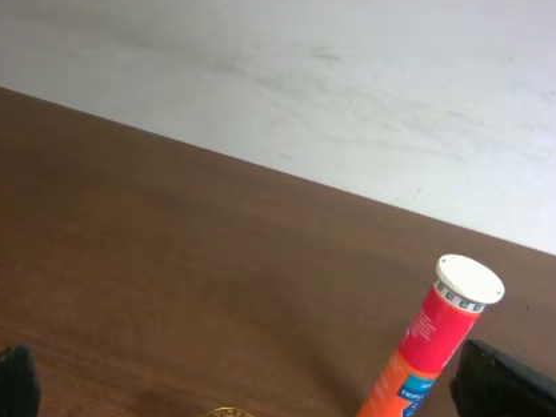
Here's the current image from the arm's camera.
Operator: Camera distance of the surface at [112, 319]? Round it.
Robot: Around 31 centimetres.
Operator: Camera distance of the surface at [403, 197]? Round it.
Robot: Around 62 centimetres.
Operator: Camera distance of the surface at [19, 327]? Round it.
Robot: Around 29 centimetres.
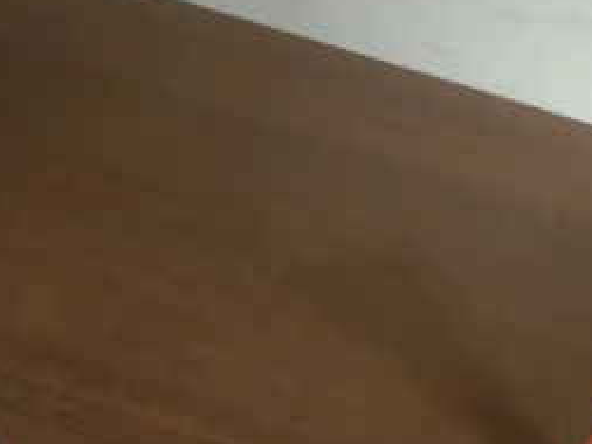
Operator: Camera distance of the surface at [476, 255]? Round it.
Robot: Around 42 centimetres.
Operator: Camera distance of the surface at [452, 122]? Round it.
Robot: Around 55 centimetres.
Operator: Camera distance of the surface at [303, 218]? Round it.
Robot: Around 42 centimetres.
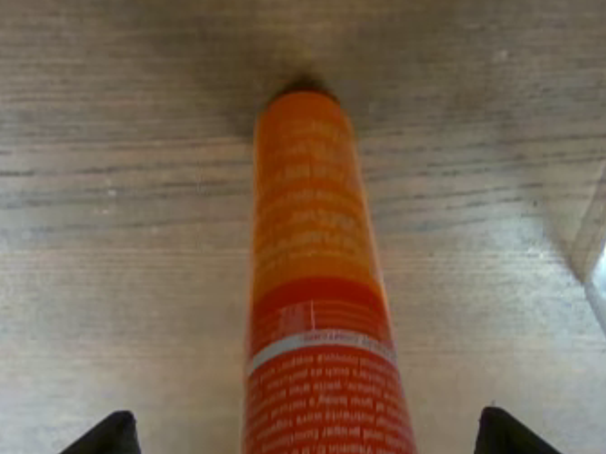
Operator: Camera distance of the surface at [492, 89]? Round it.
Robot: Around 16 centimetres.
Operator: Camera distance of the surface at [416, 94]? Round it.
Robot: Around 16 centimetres.
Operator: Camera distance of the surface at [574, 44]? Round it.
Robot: Around 16 centimetres.
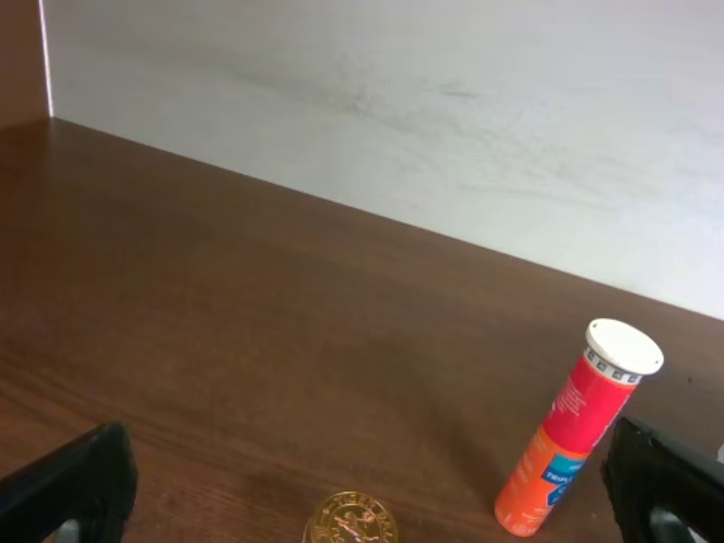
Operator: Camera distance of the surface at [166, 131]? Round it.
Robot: Around 65 centimetres.
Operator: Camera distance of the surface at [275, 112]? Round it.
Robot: Around 61 centimetres.
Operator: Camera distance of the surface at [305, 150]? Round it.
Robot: Around 62 centimetres.
